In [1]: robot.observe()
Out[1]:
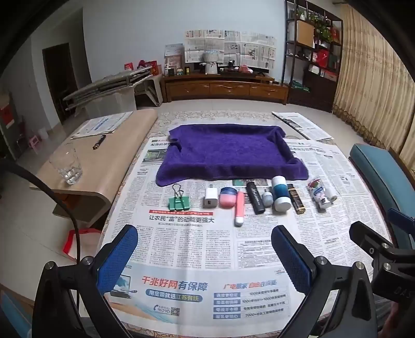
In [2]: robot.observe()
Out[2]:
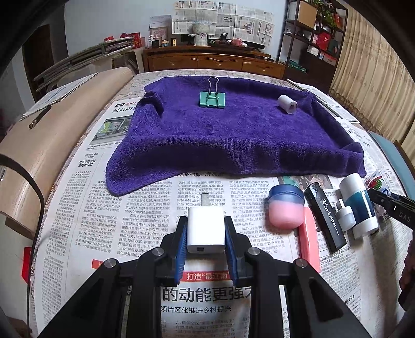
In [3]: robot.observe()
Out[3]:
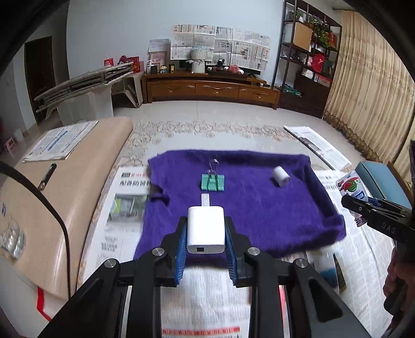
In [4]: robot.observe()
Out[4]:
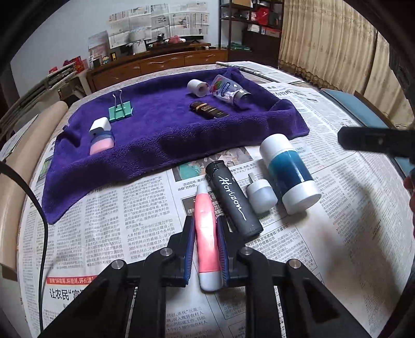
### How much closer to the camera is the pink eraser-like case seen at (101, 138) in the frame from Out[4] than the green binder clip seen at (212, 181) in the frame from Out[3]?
122 mm

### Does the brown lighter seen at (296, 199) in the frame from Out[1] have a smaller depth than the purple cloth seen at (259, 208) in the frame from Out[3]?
no

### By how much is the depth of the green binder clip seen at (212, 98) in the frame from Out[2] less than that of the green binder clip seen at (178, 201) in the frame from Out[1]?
84 mm

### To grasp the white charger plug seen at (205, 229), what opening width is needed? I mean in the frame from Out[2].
24 mm

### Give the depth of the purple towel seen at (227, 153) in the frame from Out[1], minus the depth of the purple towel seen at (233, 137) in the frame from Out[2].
301 mm

